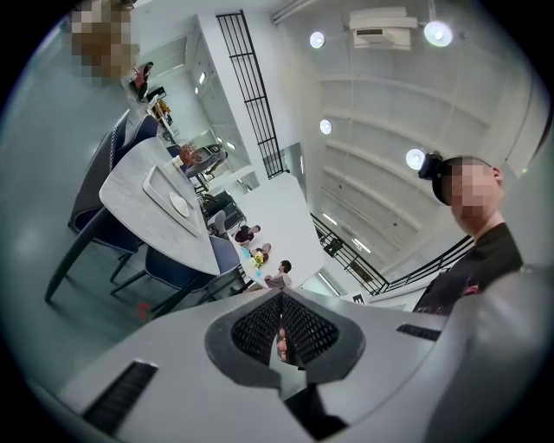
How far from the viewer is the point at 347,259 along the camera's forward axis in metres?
4.553

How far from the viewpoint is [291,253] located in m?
3.257

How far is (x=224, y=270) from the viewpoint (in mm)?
827

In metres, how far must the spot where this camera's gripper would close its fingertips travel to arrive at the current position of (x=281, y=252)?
3.256

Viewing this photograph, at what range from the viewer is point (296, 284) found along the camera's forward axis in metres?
2.848

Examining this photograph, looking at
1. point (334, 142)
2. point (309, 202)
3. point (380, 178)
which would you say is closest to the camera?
point (380, 178)

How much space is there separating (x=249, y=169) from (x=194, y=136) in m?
3.322

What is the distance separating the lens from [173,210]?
477 millimetres

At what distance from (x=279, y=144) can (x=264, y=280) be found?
4.864 meters

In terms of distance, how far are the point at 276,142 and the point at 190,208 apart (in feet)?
15.680

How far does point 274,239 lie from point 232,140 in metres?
4.094

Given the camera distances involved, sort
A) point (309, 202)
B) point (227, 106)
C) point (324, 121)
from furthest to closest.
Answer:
point (309, 202) → point (324, 121) → point (227, 106)

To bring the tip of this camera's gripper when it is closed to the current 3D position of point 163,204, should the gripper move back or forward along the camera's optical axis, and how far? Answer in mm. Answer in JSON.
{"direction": "forward", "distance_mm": 321}

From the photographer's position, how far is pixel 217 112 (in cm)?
370.9

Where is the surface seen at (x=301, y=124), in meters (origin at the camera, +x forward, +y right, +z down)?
(4.484, 0.933, -4.008)

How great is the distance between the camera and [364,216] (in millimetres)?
5691

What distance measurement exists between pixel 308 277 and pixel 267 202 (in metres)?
2.584

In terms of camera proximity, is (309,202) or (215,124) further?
(309,202)

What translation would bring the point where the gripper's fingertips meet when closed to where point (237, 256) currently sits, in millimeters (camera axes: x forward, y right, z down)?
(862, -324, 203)

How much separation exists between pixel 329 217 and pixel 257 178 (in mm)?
4827

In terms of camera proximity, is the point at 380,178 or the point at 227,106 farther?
the point at 380,178

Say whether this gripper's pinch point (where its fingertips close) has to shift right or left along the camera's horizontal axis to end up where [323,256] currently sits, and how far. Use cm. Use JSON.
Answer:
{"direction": "right", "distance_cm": 111.8}

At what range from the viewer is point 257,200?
4.353 meters

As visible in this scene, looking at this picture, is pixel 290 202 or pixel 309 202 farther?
pixel 309 202

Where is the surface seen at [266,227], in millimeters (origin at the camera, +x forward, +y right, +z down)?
(3751, -353, 103)

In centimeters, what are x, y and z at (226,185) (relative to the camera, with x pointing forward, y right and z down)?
(432.7, -182.8, -133.8)

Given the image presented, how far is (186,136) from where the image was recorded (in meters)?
4.442
